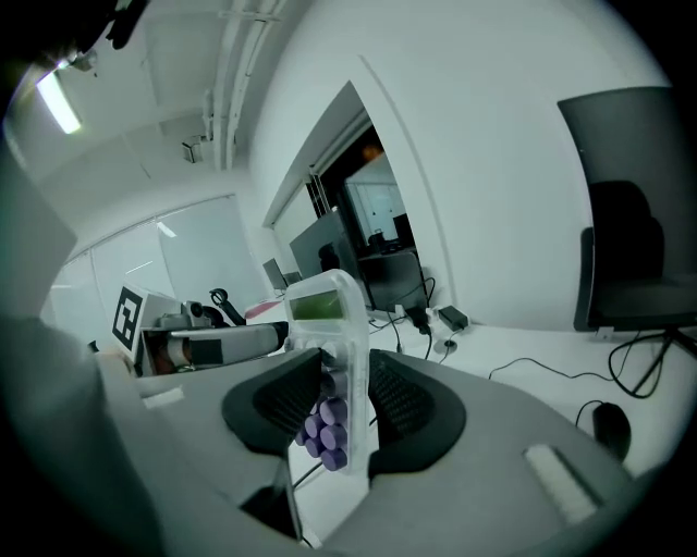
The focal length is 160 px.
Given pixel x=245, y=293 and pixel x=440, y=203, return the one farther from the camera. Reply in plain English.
As for pixel x=245, y=293 and pixel x=440, y=203, the farther away is pixel x=245, y=293.
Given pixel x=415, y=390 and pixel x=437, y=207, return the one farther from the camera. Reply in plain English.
As for pixel x=415, y=390 and pixel x=437, y=207, the farther away is pixel x=437, y=207.
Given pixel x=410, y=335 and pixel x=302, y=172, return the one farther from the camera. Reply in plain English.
As for pixel x=410, y=335 and pixel x=302, y=172, the farther away is pixel x=302, y=172.
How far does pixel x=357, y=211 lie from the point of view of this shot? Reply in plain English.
The estimated depth of pixel x=357, y=211 from the camera is 1.085 m.
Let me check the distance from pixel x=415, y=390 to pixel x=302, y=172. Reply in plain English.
Pixel x=415, y=390 and pixel x=302, y=172 are 1.457 m apart.
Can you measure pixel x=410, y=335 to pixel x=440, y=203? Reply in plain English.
The segment joining pixel x=410, y=335 and pixel x=440, y=203 has a length of 0.430 m.
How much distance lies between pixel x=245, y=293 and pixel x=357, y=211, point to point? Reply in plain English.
The 3D distance between pixel x=245, y=293 and pixel x=357, y=211 comes to 1.959 m.
